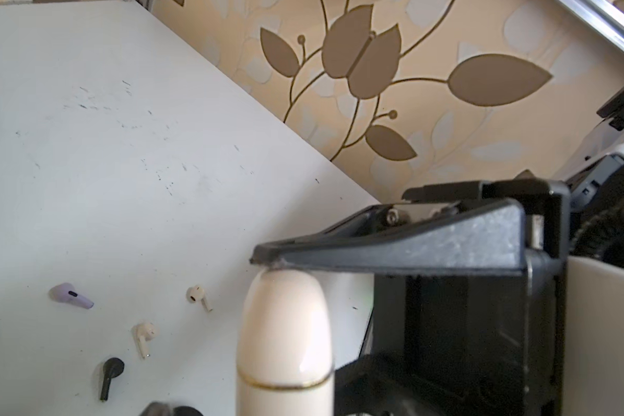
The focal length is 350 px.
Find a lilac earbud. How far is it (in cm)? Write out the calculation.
Position in the image: (62, 292)
Edge pixels: (51, 289), (87, 298)
Apparent span = √((87 − 51)² + (298 − 289)²) = 37 px
Physical span ≈ 3.4 cm
Distance = focal length × physical span ÷ apparent span = 350 × 3.4 ÷ 37 = 32.2 cm
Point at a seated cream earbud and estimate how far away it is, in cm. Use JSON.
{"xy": [145, 332], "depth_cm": 33.2}
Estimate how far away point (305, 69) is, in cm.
72.4
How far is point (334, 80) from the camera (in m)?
0.71
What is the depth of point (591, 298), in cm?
11.1
